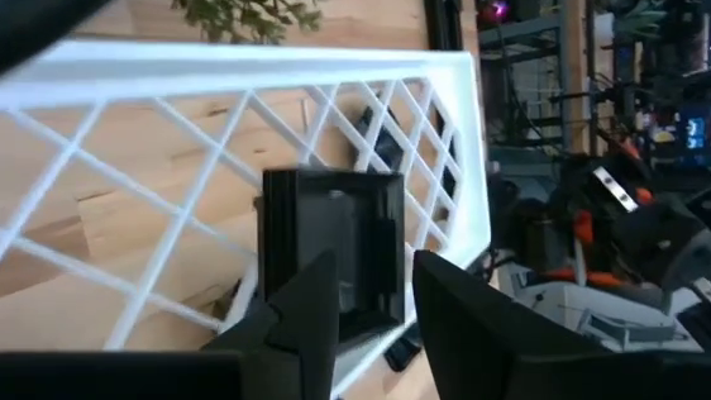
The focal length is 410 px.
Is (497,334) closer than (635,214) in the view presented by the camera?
Yes

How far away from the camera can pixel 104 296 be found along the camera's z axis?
0.774 ft

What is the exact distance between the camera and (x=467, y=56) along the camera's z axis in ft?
0.917

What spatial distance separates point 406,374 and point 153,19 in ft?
1.520

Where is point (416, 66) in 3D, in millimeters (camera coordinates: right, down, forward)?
(35, -77, 239)

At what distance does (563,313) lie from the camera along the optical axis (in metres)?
3.763

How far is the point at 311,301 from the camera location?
7.5 centimetres

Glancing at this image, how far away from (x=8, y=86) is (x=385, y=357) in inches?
17.28

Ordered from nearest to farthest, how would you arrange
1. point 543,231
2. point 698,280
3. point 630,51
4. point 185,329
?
point 185,329 → point 698,280 → point 543,231 → point 630,51

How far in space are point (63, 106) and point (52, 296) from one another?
0.546 ft

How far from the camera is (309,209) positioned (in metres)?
0.143

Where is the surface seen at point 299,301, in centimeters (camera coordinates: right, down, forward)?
(-1.0, 1.8, 7.4)

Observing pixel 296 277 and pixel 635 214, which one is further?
pixel 635 214

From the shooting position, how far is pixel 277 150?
345 mm

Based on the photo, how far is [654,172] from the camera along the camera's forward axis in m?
0.385

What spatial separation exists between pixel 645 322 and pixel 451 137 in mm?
4075

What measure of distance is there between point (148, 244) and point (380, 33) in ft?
1.136

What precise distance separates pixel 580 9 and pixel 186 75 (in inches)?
69.95

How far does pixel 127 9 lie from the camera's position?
247 millimetres

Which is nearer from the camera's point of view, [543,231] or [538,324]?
[538,324]

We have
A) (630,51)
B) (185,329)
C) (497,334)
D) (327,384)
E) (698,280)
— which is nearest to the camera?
(497,334)

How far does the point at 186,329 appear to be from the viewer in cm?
27.8

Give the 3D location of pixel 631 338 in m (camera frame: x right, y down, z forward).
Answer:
(2.291, 1.150, 3.444)
